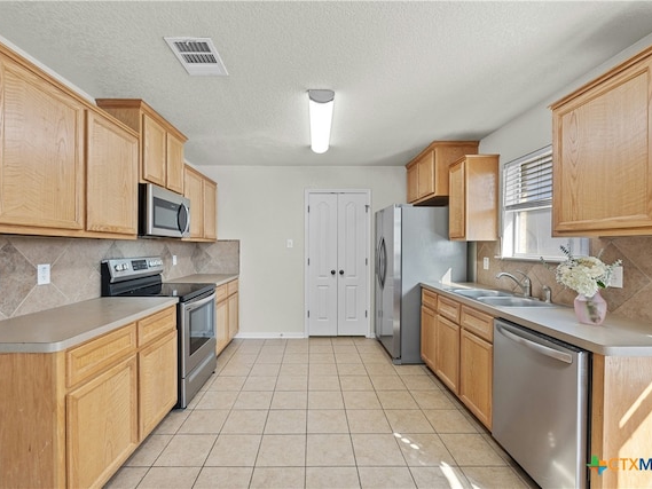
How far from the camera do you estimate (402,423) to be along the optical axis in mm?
2409

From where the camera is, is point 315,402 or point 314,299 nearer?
point 315,402

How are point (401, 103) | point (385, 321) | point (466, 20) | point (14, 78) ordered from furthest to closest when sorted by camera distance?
point (385, 321)
point (401, 103)
point (466, 20)
point (14, 78)

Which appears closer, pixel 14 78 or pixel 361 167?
pixel 14 78

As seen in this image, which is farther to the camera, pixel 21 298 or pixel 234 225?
pixel 234 225

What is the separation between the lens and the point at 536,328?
1.74m

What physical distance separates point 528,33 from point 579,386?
176 cm

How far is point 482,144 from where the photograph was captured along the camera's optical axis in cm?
352

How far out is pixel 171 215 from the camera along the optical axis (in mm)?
2790

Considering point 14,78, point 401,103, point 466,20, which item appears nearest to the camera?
point 14,78

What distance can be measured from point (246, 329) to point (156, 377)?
2437 mm

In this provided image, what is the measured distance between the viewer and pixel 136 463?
1942 mm

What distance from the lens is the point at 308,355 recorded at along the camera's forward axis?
3.88 metres

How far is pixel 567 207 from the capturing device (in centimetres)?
189

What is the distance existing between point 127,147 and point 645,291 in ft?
10.7

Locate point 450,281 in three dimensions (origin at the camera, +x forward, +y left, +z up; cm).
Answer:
(361, -136, -40)

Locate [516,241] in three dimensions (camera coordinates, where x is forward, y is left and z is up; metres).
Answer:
(3.05, -1.75, 0.03)

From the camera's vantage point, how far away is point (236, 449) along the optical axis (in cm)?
208

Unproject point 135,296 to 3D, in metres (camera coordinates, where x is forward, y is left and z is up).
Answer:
(2.56, 1.52, -0.41)

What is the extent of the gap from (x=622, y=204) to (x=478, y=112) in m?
1.54

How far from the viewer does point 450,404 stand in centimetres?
270

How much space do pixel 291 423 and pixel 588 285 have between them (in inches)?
80.5

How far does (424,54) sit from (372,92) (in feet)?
1.71
